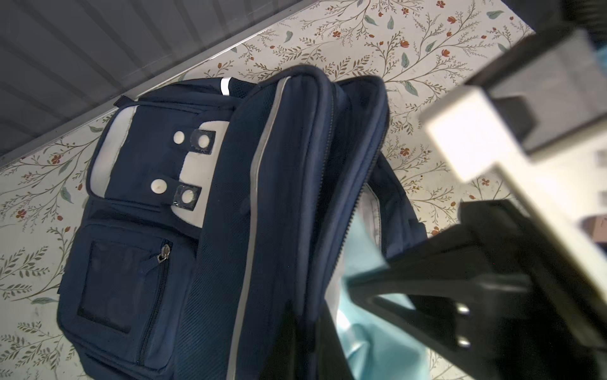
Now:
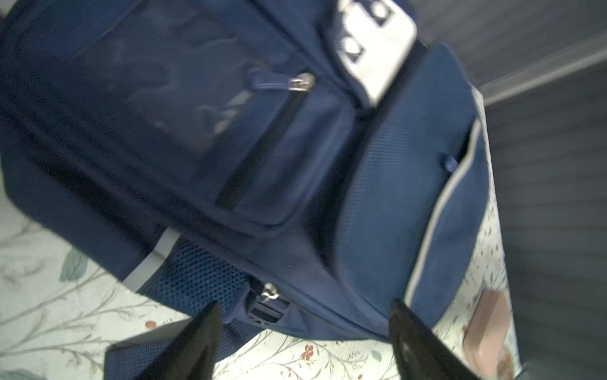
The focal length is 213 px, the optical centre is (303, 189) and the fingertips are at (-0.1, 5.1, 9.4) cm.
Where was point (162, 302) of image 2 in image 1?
out of view
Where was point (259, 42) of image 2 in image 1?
[139, 242]
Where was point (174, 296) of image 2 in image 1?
out of view
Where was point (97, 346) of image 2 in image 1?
out of view
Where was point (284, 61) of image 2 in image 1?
[153, 246]
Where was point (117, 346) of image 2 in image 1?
out of view
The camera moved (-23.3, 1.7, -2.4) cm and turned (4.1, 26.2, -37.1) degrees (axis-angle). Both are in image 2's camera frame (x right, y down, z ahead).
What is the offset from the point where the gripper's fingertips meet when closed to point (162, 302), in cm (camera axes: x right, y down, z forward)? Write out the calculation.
Same point in image 1: out of view, so can't triangulate
Depth ≈ 14.8 cm
Right of the camera ≈ -9.9 cm
Down from the camera ≈ 7.3 cm
Offset = (right, down, depth) − fingertips = (-9.9, 7.3, 14.8) − (-0.1, 5.1, 9.4) = (-9.8, 2.2, 5.4) cm
Would closing now pinch that exact spot? no
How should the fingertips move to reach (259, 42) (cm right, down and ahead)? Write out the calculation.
Same point in image 1: (139, 242)
Lens distortion: small
With the camera's turn undone = (139, 242) rotated by (-4.1, -26.2, 37.1) degrees = (-130, 58)
Parallax in x = -130 − 259 = -389 px
Pixels from centre = -130 − 303 = -433 px
Depth = (focal length × move right − pixels from centre × move ahead) / parallax = (213 × (-23.3) − (-433) × (-2.4)) / (-389) = (-4962.9 − 1039.2) / (-389) = -6002.1 / (-389) = 15.4 cm
Right of the camera ≈ -3.2 cm
Down from the camera ≈ -9.9 cm
Offset = (right, down, depth) − fingertips = (-3.2, -9.9, 15.4) − (-0.1, 5.1, 9.4) = (-3.1, -15.0, 6.0) cm
Would closing now pinch that exact spot? no
